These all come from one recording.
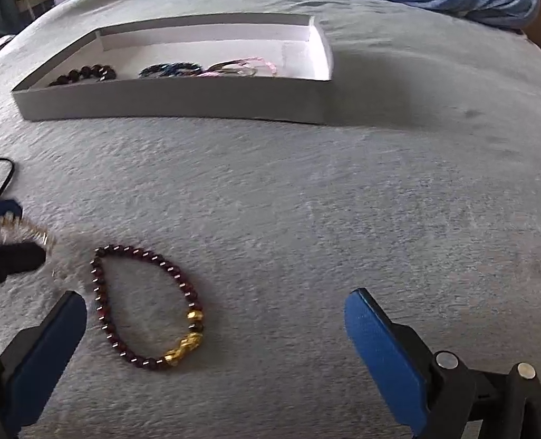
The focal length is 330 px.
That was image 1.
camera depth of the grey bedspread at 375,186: 19.5 centimetres
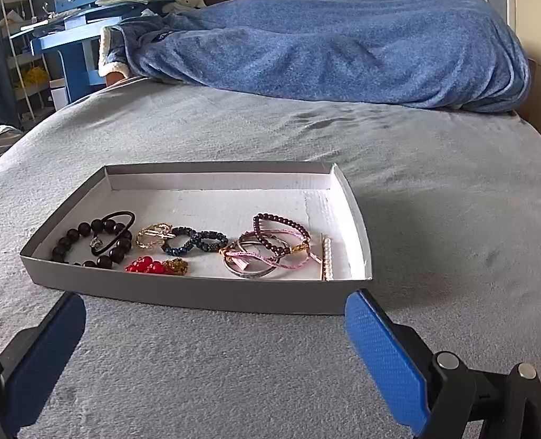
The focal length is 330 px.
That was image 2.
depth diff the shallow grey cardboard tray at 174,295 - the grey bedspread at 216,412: 5.9 centimetres
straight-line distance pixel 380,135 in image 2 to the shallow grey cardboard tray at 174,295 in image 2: 48.2 centimetres
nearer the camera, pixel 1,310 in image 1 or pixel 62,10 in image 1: Pixel 1,310 in image 1
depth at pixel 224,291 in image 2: 22.2 centimetres
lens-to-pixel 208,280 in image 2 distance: 21.5 centimetres
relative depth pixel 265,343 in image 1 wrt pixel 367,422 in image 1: 2.4 centimetres
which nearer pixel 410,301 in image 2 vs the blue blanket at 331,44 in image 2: Pixel 410,301 in image 2
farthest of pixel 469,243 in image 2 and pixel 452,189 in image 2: Pixel 452,189 in image 2
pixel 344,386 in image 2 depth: 18.5 centimetres
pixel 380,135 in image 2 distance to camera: 56.3 centimetres
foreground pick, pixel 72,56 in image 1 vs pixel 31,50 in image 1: Pixel 72,56 in image 1
